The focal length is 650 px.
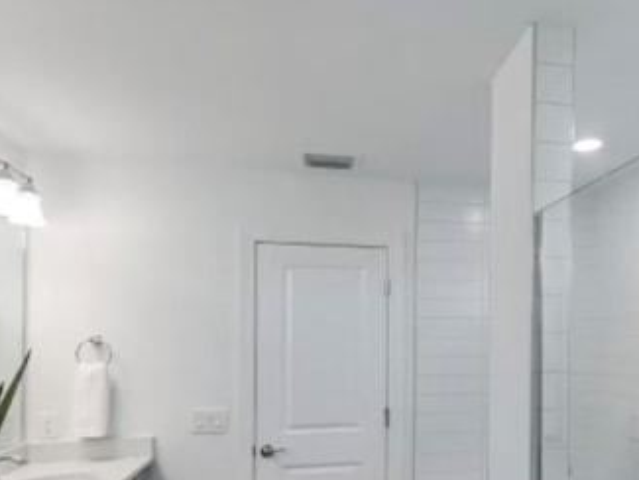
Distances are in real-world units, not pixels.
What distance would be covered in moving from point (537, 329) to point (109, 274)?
2338mm

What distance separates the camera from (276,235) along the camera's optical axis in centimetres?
351

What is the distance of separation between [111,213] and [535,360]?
2.40m

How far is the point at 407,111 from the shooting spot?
2.50 m

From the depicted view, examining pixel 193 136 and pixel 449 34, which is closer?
pixel 449 34

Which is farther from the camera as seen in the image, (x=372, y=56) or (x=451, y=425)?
(x=451, y=425)

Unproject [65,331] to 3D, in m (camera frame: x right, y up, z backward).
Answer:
(-1.20, -0.44, -3.38)

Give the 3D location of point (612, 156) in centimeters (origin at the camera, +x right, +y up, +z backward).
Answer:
(122, 35, -256)

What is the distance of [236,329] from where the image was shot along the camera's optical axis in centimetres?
346

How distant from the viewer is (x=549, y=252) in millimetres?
1736

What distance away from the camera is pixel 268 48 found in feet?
6.55

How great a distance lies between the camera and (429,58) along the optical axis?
6.53 feet

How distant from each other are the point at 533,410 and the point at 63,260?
2.49 meters

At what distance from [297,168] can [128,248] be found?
93cm

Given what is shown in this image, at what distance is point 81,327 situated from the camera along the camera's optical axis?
339 centimetres

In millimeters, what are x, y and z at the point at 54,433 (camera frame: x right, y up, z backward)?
(-1232, -921, -3324)

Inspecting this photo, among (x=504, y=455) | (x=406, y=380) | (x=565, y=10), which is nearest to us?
(x=565, y=10)

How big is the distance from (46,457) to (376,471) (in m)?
1.59

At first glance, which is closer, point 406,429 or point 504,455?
point 504,455

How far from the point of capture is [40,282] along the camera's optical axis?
11.1 ft

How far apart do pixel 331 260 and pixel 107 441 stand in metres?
1.38

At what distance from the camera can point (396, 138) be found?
2.87m

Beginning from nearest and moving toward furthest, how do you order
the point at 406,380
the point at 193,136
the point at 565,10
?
1. the point at 565,10
2. the point at 193,136
3. the point at 406,380
